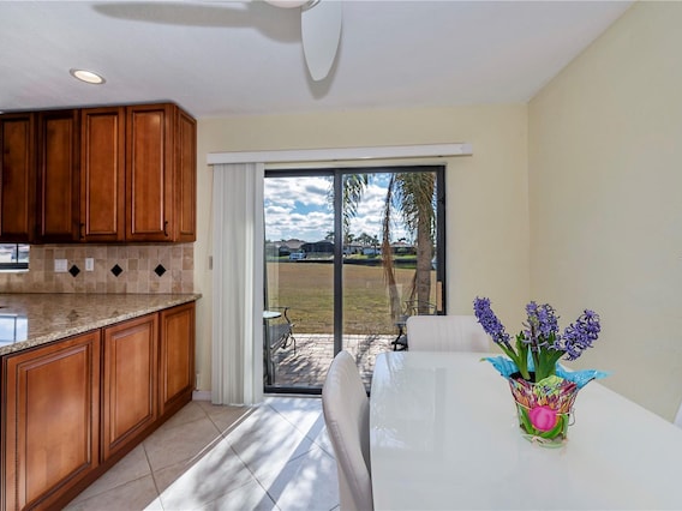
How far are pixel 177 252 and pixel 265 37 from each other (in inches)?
74.4

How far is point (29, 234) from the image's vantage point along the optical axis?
2.54 metres

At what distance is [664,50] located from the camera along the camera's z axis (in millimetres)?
1416

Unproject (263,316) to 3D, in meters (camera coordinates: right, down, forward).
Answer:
(-0.69, 0.54, 2.82)

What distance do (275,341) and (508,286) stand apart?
206cm

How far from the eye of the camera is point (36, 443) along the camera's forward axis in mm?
1414

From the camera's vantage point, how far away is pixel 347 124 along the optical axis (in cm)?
270

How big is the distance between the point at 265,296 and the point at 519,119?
8.52 ft

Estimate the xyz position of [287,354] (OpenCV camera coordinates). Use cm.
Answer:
(-50, 92, 299)

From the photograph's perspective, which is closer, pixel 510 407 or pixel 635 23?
pixel 510 407

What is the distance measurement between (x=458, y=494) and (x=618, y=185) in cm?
180

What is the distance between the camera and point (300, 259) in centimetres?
290

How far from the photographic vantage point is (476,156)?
2618 millimetres

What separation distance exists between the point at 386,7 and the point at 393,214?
1512 mm

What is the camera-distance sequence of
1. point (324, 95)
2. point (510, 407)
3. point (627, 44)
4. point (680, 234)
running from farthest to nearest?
point (324, 95) > point (627, 44) > point (680, 234) > point (510, 407)

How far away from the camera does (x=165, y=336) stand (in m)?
2.36

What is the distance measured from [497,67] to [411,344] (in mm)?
1860

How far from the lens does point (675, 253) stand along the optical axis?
4.57ft

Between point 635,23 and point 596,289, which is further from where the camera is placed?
point 596,289

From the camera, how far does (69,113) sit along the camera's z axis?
2.52 metres

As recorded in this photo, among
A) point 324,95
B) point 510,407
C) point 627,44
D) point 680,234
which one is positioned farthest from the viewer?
point 324,95

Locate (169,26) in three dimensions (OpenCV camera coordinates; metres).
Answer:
(-0.89, -1.19, 1.66)
